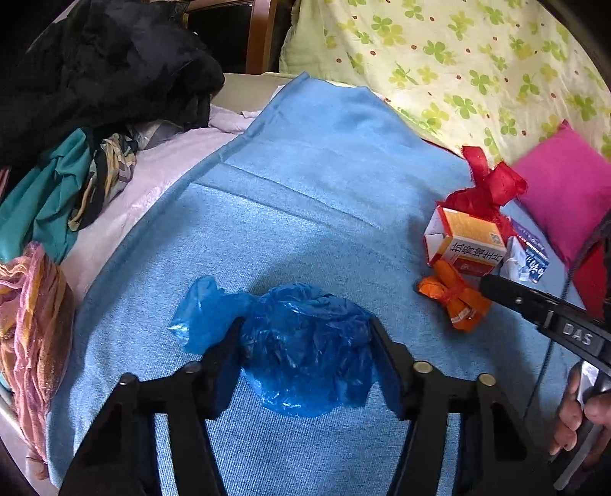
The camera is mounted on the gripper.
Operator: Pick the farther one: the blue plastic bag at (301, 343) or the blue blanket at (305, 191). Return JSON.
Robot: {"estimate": "blue blanket"}
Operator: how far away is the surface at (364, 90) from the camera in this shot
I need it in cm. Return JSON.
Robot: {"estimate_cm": 41.8}
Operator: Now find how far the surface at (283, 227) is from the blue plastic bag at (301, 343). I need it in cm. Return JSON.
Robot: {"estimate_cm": 13.0}
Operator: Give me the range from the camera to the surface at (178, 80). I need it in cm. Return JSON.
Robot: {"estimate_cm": 24.5}
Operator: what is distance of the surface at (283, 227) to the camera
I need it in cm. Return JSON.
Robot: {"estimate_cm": 20.6}
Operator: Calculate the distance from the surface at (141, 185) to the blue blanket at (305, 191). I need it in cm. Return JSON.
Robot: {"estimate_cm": 21.5}
